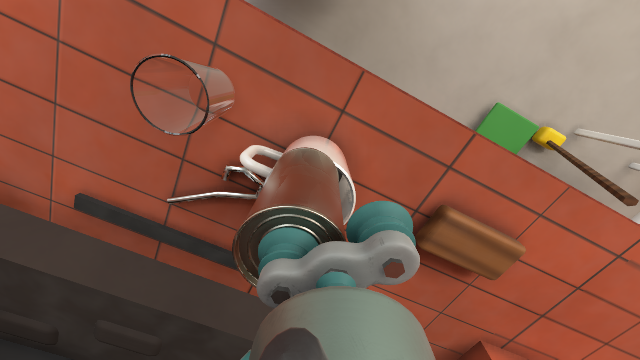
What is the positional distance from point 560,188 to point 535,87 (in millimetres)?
1087

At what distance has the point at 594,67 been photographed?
1.043m

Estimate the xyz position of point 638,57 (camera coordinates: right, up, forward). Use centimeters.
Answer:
(136.8, 52.6, 102.4)

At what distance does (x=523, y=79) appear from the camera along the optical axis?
106.8cm

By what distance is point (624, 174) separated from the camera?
4.046ft

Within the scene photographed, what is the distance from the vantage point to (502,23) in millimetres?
987

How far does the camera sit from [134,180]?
33.2 cm

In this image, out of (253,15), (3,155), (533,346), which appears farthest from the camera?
(533,346)

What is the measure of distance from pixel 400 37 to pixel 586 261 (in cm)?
97.8

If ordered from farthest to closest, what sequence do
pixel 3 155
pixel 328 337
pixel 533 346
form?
1. pixel 533 346
2. pixel 3 155
3. pixel 328 337

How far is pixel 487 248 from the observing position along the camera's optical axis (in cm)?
33.0

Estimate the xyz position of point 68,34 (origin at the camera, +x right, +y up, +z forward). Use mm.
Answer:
(-277, 161, 263)

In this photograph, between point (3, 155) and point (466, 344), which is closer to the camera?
point (3, 155)

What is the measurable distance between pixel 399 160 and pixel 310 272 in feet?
0.815

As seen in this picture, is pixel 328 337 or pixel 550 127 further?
pixel 550 127

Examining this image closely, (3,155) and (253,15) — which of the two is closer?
(253,15)

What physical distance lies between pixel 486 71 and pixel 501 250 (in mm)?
1050

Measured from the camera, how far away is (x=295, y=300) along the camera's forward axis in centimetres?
6.3

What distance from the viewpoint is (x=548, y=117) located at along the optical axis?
1.130 meters

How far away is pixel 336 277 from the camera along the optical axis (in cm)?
9.1

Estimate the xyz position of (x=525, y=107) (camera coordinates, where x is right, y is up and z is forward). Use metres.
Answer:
(0.961, 0.339, 1.115)

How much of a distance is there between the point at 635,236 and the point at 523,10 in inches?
41.43

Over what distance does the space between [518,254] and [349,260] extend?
36.4 cm
